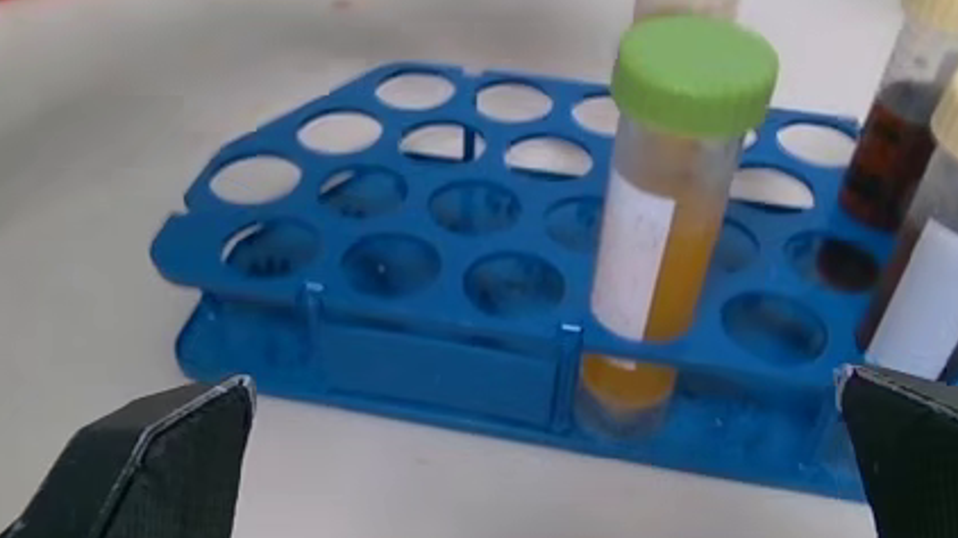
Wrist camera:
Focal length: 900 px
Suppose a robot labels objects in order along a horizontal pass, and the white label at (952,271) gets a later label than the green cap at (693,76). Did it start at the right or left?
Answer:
Left
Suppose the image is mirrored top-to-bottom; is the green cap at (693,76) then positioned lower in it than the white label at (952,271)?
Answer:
Yes
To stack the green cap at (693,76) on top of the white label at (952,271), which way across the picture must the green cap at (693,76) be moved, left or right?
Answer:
Right
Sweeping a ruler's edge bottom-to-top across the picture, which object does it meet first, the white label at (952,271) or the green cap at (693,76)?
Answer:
The white label
